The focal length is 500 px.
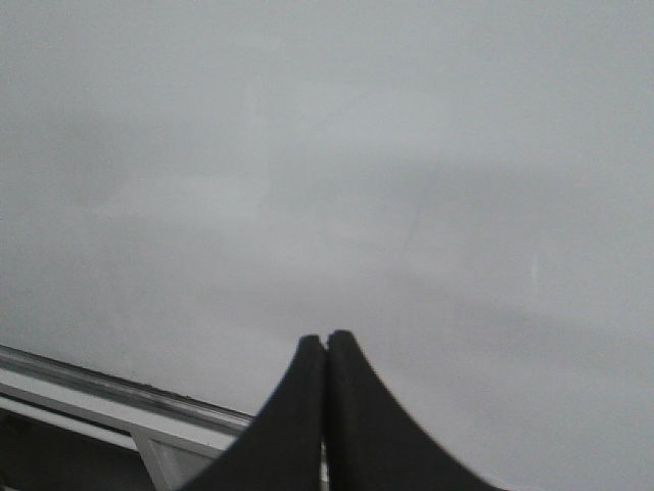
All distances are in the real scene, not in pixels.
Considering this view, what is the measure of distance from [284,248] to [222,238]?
0.04 m

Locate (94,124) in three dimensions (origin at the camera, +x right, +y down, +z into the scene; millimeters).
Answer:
(-112, -52, 239)

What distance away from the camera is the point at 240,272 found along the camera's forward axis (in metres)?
0.27

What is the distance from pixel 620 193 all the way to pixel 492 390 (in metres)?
0.13

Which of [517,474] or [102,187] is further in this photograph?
[517,474]

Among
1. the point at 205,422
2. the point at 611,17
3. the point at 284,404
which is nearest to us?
the point at 284,404

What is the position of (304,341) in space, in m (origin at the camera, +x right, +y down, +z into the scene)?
(-0.006, 0.024, 0.111)

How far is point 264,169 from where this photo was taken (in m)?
0.22

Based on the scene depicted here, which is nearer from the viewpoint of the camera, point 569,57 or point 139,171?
point 569,57

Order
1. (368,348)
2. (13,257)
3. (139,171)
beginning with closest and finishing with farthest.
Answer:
(139,171), (368,348), (13,257)

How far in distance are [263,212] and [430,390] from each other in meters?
0.14

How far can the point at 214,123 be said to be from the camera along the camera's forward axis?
218mm

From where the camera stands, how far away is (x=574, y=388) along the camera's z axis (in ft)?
0.80

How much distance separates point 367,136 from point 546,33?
0.233ft

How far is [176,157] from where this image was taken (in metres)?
0.23

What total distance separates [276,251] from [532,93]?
0.14 metres

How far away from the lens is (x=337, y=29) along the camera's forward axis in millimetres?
179

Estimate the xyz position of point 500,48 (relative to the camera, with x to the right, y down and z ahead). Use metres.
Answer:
(0.057, -0.062, 0.169)

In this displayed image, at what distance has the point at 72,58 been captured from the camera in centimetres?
22.2

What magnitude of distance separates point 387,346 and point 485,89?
145 mm

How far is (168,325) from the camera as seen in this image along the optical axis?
32.1 cm

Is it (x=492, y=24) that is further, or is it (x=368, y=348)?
(x=368, y=348)

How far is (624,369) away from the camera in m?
0.23
